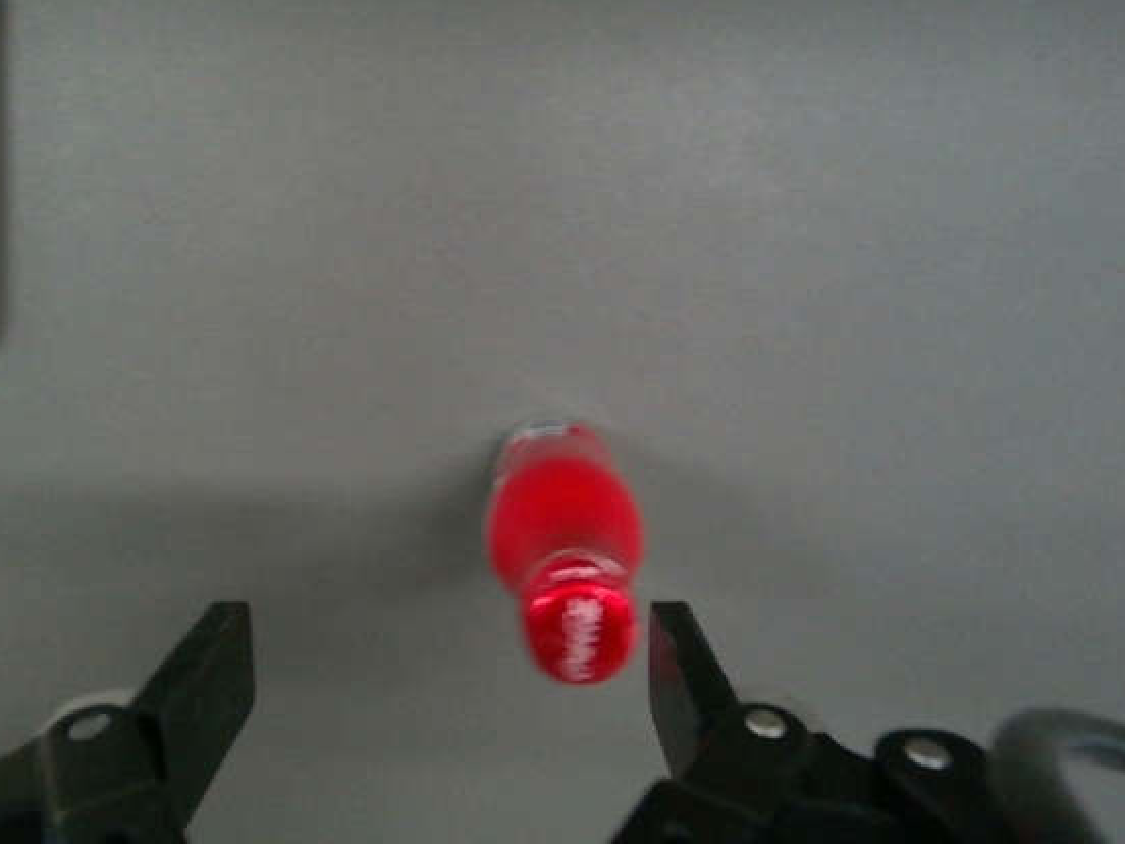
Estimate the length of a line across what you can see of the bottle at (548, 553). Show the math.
Physical size: about 4.6 cm
Opposite edges: (490, 553), (640, 553)
Apparent size = 640 - 490 = 150 px
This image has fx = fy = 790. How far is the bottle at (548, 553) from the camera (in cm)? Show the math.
Distance = focal length * physical size / apparent size = 790 * 4.6 / 150 = 24.2 cm
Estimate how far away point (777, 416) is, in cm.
36.2
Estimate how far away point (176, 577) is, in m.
0.373
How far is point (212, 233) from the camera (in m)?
0.363
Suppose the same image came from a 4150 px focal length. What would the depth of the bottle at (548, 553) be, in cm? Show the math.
Distance = focal length * physical size / apparent size = 4150 * 4.6 / 150 = 127.3 cm
